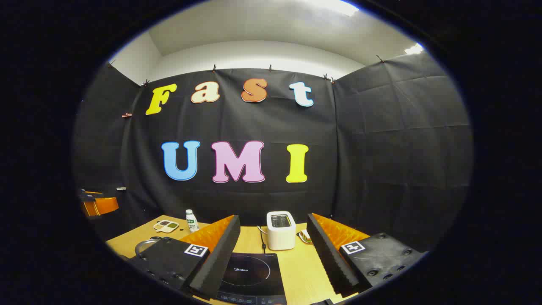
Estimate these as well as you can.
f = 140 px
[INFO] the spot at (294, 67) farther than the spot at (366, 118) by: 338 mm
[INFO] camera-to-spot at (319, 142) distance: 1059 mm
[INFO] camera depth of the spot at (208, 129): 906 mm
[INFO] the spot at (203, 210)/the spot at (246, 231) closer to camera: the spot at (246, 231)
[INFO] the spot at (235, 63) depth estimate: 1050 mm
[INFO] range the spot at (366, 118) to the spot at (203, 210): 1513 mm
